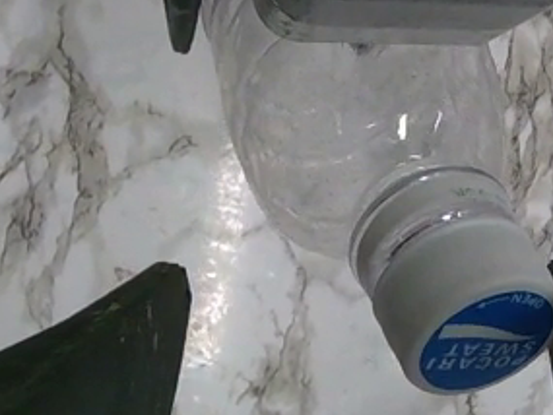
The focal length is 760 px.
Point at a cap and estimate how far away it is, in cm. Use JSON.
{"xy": [468, 295], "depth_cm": 11.7}
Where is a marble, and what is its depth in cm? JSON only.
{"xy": [59, 156], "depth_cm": 34.8}
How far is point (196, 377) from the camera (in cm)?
39.4
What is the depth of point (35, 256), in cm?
35.6
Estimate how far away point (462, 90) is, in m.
0.146
